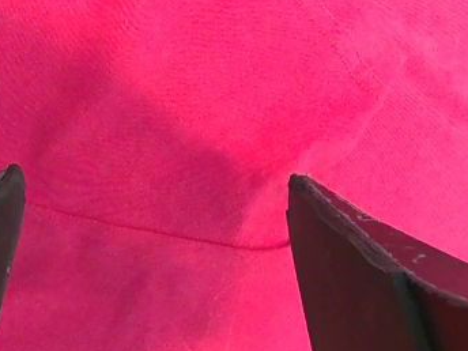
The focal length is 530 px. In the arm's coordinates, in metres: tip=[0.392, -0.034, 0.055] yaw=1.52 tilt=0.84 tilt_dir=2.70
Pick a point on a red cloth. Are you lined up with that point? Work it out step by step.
Red cloth: at (169, 2)
Where the gripper would land if lowered straight down: (115, 158)
Error right in the image ≈ 0.018 m
Error up in the image ≈ 0.054 m
Image right, in the arm's axes = (cos(yaw), sin(yaw)) = (cos(1.52), sin(1.52)) = (0.051, 0.999)
Image up, in the arm's axes = (-sin(yaw), cos(yaw)) = (-0.999, 0.051)
Move = error right · image right + error up · image up = 0.018 · (0.051, 0.999) + 0.054 · (-0.999, 0.051) = (-0.053, 0.021) m
Goal = tip + move = (0.392, -0.034) + (-0.053, 0.021) = (0.339, -0.013) m
Length of the move = √((-0.053)² + 0.021²) = 0.057 m
Lined up (within 0.02 m)? 0.057 ≥ 0.02, so no
